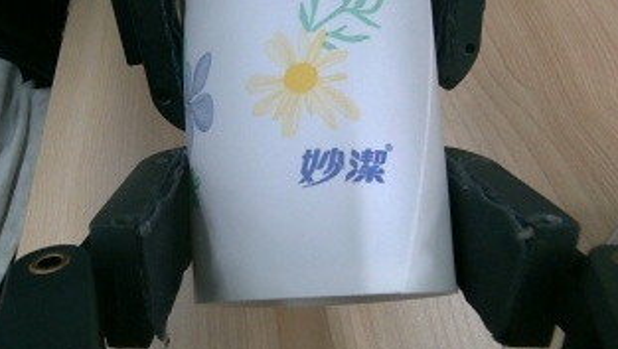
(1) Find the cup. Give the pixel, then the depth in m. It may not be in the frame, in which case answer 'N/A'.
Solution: (314, 117), 0.07 m
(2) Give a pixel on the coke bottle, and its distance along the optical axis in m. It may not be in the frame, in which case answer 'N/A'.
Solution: N/A
